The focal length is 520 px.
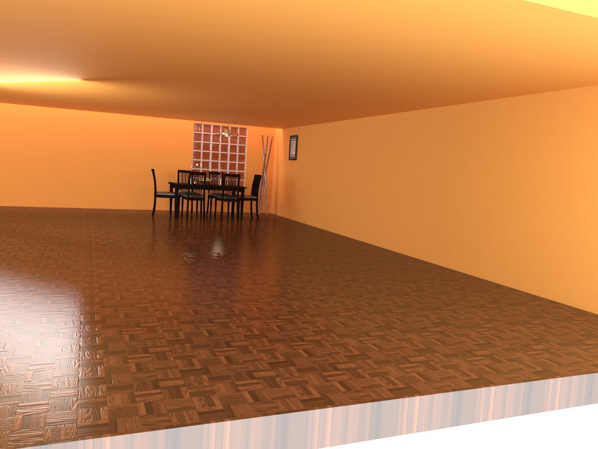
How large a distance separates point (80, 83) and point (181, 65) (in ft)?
6.46

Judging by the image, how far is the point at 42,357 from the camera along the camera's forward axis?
2415 millimetres

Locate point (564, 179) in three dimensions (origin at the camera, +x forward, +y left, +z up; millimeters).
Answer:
(4180, -2142, 361)

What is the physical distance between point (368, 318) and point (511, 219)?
206 centimetres

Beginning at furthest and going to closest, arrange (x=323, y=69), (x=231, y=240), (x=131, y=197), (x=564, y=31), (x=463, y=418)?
1. (x=131, y=197)
2. (x=231, y=240)
3. (x=323, y=69)
4. (x=564, y=31)
5. (x=463, y=418)

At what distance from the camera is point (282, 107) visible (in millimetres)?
6658

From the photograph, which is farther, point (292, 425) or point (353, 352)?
point (353, 352)

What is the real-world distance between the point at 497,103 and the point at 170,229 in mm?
4519

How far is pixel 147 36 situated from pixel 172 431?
244cm

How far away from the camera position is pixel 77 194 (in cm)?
937

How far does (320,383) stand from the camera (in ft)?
7.60

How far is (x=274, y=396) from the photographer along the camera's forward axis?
84.9 inches

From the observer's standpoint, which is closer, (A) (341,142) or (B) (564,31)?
(B) (564,31)

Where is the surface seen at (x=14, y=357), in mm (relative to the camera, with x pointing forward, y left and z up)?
(2395, 1316, -614)

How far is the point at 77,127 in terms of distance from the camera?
9236 mm

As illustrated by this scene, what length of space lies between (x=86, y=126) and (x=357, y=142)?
16.6ft

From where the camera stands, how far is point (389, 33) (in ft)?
9.30

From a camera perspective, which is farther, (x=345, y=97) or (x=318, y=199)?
(x=318, y=199)

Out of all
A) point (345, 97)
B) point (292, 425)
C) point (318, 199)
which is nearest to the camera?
point (292, 425)

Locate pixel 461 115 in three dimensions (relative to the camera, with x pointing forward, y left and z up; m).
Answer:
(5.35, -1.67, 1.13)

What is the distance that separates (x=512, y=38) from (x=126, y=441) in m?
2.68

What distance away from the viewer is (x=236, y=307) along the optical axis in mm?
3460

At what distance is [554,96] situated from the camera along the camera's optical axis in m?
4.28
